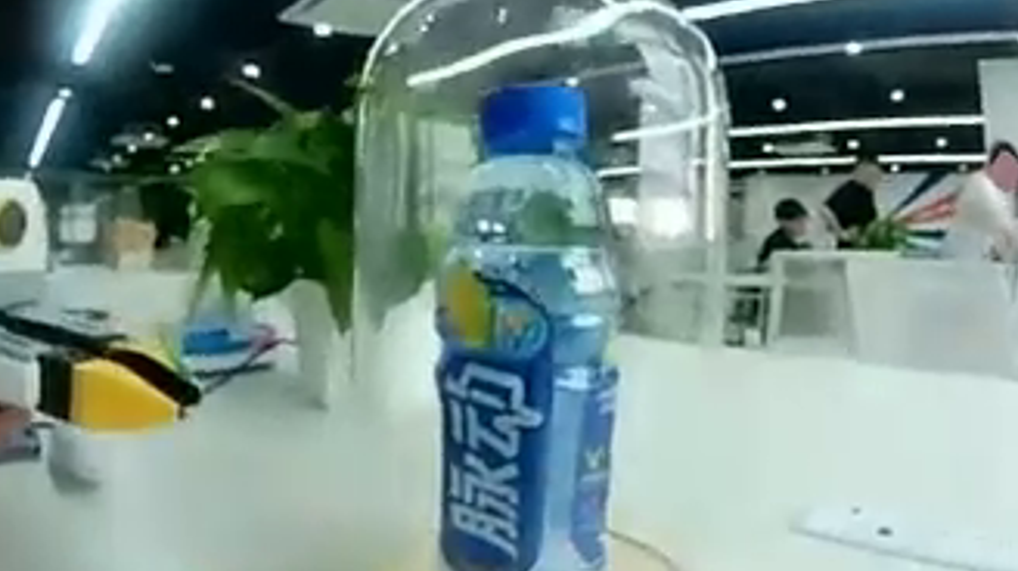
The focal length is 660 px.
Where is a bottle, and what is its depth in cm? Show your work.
Location: (526, 277)
Edges: (442, 358), (609, 358)
Apparent span = 609 - 442 = 167 px
True span ≈ 5.9 cm
Distance from the camera = focal length · true span / apparent span = 660 · 5.9 / 167 = 23.3 cm
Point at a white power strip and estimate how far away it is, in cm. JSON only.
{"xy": [836, 526], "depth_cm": 33.6}
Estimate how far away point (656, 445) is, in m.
0.521
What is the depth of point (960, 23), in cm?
347.6
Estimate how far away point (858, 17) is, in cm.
374.3
